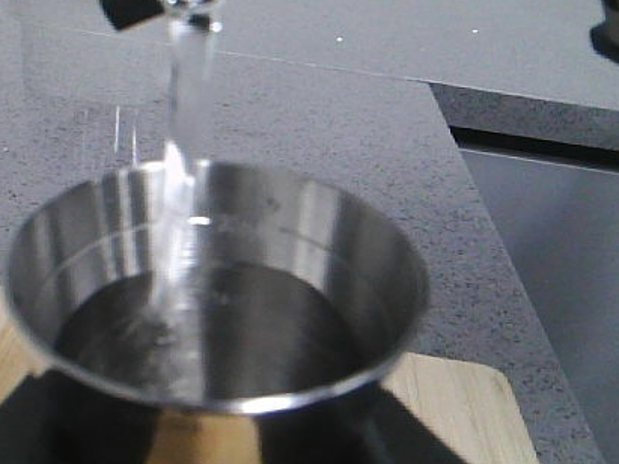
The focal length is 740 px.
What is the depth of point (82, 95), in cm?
56.0
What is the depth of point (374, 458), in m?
0.079
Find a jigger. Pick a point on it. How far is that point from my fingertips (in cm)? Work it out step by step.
Where the fingertips would meet: at (200, 376), depth ≈ 11.6 cm
Jigger: at (210, 410), depth ≈ 7.4 cm
Forward = object depth - fingertip depth = 7.4 - 11.6 = -4.2 cm
Right of the fingertips ≈ 0.1 cm
Down from the fingertips ≈ -0.9 cm
Total distance = √(forward² + right² + down²) = √((-4.2)² + 0.1² + (-0.9)²) = 4.3 cm
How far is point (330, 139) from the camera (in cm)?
55.1
